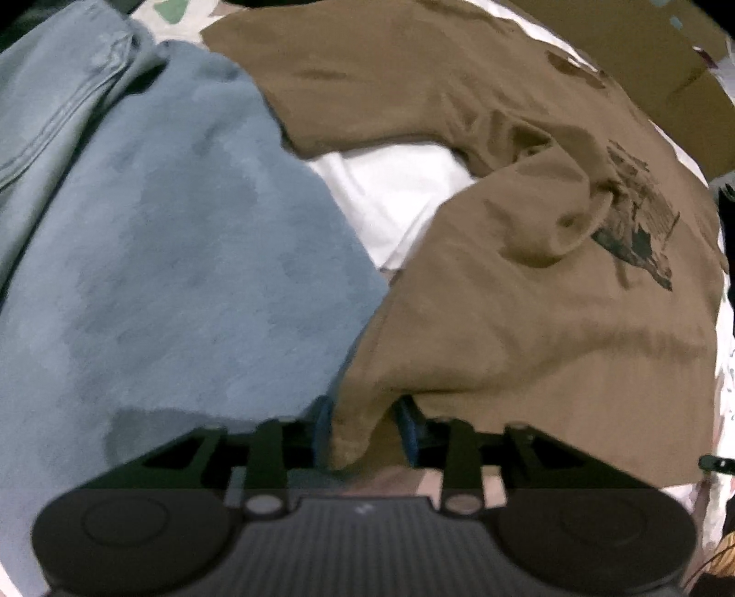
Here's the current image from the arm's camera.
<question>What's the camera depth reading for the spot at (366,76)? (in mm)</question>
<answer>201 mm</answer>
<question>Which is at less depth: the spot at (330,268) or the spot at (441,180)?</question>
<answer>The spot at (330,268)</answer>
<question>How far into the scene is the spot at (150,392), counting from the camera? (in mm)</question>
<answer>124 mm</answer>
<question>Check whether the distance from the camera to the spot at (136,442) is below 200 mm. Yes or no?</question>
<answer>Yes</answer>
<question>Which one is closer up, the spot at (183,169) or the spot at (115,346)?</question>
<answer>The spot at (115,346)</answer>
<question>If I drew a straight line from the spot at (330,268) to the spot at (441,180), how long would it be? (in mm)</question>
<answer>104 mm</answer>
